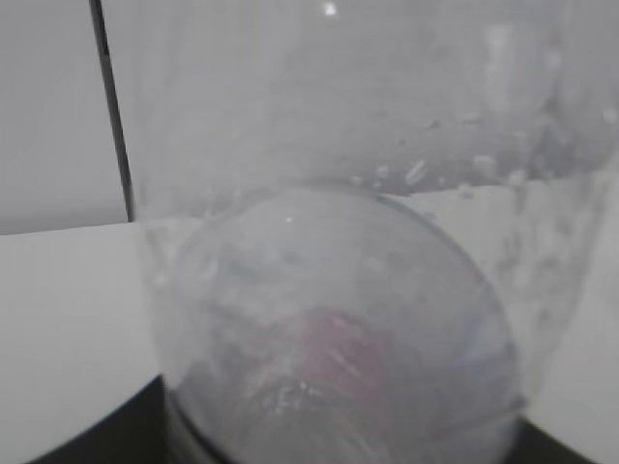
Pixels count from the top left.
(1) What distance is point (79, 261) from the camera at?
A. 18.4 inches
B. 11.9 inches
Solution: B.
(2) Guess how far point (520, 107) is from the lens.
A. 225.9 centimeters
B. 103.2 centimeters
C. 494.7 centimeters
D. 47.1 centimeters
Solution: D.
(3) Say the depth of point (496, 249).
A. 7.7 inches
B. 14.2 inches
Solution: B.
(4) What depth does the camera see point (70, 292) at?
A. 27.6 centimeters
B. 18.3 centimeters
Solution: A.
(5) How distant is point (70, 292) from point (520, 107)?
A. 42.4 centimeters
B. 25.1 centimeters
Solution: A.
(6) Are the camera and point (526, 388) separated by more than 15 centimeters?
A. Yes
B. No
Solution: A.
